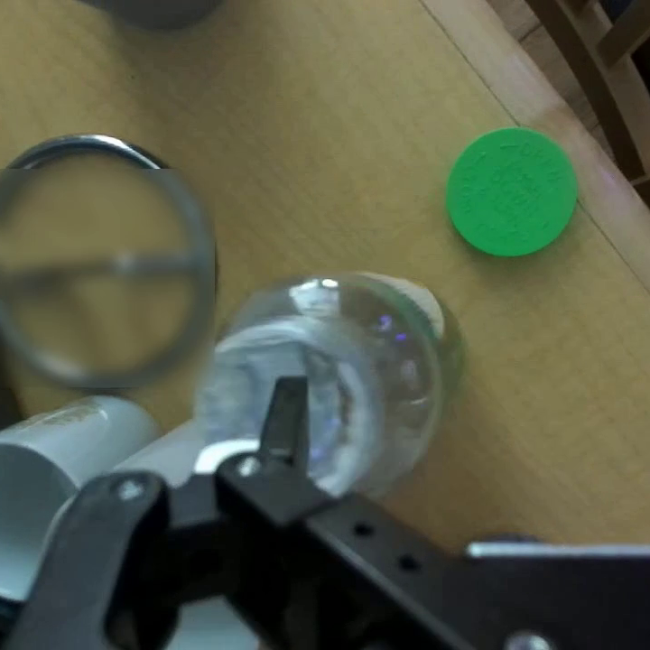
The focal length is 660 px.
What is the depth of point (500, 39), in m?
0.309
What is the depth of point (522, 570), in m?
0.089
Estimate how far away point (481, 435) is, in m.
0.339
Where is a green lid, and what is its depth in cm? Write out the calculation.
Position in the image: (514, 177)
Endpoints: (475, 246), (547, 138)
Apparent size = √((547 - 475)² + (246 - 138)²) = 130 px
Real size ≈ 5.8 cm
Distance = focal length × real size / apparent size = 660 × 5.8 / 130 = 29.4 cm
